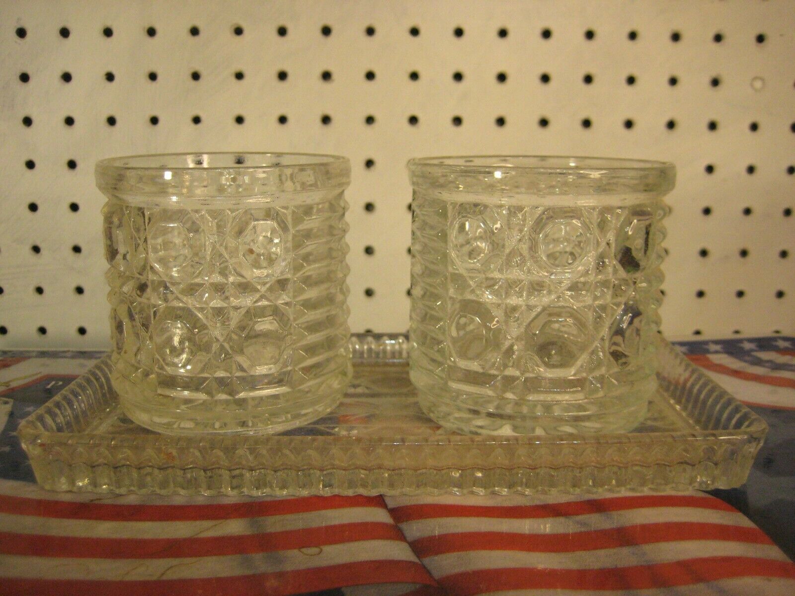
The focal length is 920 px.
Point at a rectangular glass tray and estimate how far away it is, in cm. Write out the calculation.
Position in the image: (397, 445)
Opposite edges: (24, 445), (764, 434)
Span in the image = √((764 - 24)² + (445 - 434)²) = 740 px
True span ≈ 22.3 cm
Depth = focal length · true span / span in the image = 920 · 22.3 / 740 = 27.7 cm
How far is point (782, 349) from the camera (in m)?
0.412
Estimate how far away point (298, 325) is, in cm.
30.0
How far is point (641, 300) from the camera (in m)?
0.299
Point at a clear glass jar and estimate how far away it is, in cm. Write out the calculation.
Position in the image: (227, 289)
Opposite edges: (218, 153), (237, 432)
Span in the image = √((237 - 218)² + (432 - 153)²) = 280 px
True span ≈ 8.9 cm
Depth = focal length · true span / span in the image = 920 · 8.9 / 280 = 29.2 cm
